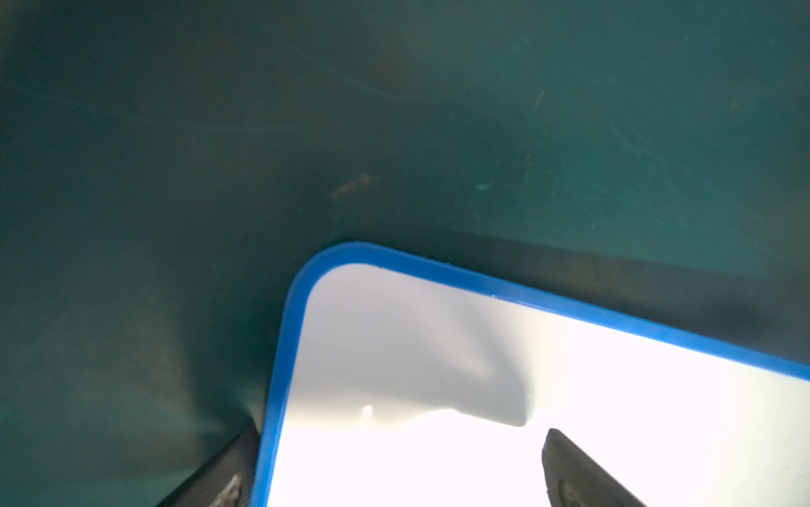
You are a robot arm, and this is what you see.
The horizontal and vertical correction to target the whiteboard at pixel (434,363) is one centimetre to the right and two centimetres up.
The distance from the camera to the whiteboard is nine centimetres.
